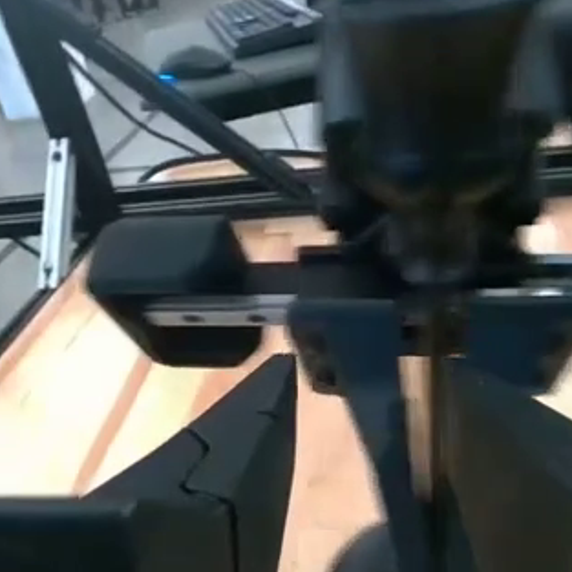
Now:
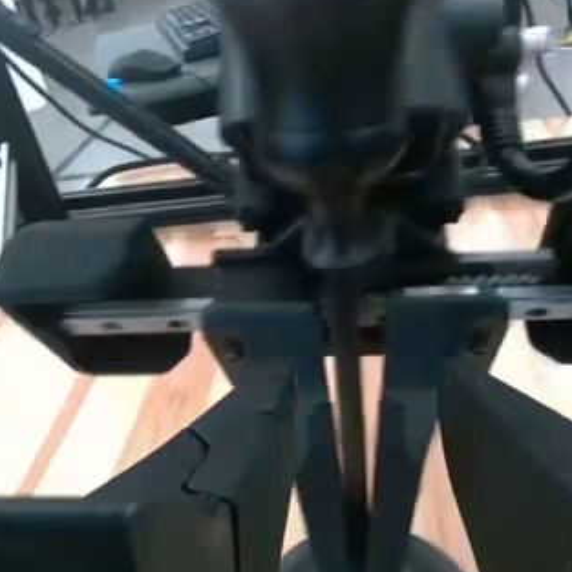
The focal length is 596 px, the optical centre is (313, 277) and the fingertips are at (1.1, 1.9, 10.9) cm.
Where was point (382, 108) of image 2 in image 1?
[490, 119]
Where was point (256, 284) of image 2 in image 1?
[337, 281]
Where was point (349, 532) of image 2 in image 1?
[429, 527]
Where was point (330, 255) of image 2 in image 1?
[429, 265]
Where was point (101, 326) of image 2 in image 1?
[182, 318]
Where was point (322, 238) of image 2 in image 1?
[418, 246]
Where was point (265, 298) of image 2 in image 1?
[346, 296]
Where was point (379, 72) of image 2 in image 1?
[491, 84]
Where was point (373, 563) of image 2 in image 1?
[453, 560]
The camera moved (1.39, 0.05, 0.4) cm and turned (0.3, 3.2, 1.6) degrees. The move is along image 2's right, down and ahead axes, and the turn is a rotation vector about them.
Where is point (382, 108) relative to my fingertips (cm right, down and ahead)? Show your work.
Match in image 1: (490, 119)
Lens distortion: small
Without the rotation = (490, 119) rotated by (-0.3, -3.2, -1.6) degrees = (450, 120)
Shift in x = 450 - 382 = 68 px
Pixels from centre = 450 - 313 = 137 px
Depth = (focal length * move right - pixels from centre * move ahead) / shift = (596 * 1.39 - 137 * 0.4) / 68 = (828.44 - 54.8) / 68 = 773.64 / 68 = 11.4 cm
Right of the camera = (x - centre x) * depth / focal length = (382 - 313) * 11.4 / 596 = 1.3 cm
Down from the camera = (y - centre y) * depth / focal length = (108 - 277) * 11.4 / 596 = -3.2 cm
Offset = (right, down, depth) - fingertips = (1.3, -3.2, 11.4) - (1.1, 1.9, 10.9) = (0.2, -5.1, 0.5) cm
Would closing now pinch that exact spot? no
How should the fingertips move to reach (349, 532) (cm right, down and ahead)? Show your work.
Match in image 1: (429, 527)
Lens distortion: small
Without the rotation = (429, 527) rotated by (-0.3, -3.2, -1.6) degrees = (402, 525)
Shift in x = 402 - 349 = 53 px
Pixels from centre = 402 - 313 = 89 px
Depth = (focal length * move right - pixels from centre * move ahead) / shift = (596 * 1.39 - 89 * 0.4) / 53 = (828.44 - 35.6) / 53 = 792.84 / 53 = 15.0 cm
Right of the camera = (x - centre x) * depth / focal length = (349 - 313) * 15.0 / 596 = 0.9 cm
Down from the camera = (y - centre y) * depth / focal length = (532 - 277) * 15.0 / 596 = 6.4 cm
Offset = (right, down, depth) - fingertips = (0.9, 6.4, 15.0) - (1.1, 1.9, 10.9) = (-0.2, 4.5, 4.1) cm
Would closing now pinch that exact spot? no
